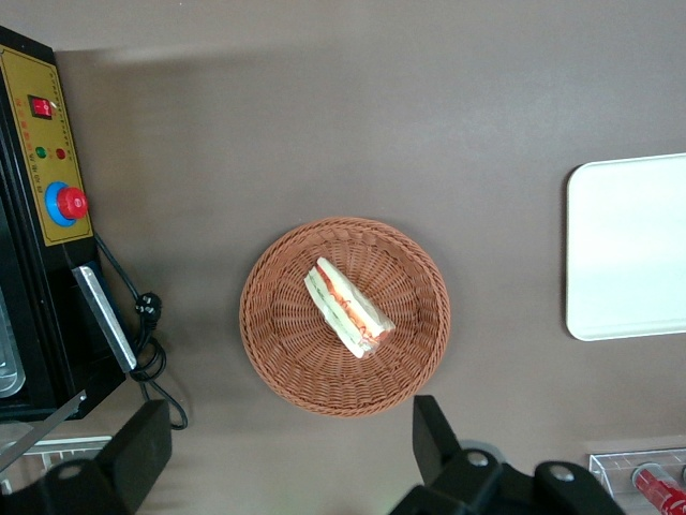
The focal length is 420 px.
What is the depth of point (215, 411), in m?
0.668
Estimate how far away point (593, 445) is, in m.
0.667
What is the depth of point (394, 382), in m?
0.614
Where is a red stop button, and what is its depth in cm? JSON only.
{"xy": [73, 203], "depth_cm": 53.7}
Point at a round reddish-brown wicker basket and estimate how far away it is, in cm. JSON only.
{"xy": [257, 322], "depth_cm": 59.3}
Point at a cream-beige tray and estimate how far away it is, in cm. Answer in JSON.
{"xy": [627, 247], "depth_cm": 60.3}
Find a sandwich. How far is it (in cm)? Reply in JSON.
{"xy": [348, 309], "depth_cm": 53.3}
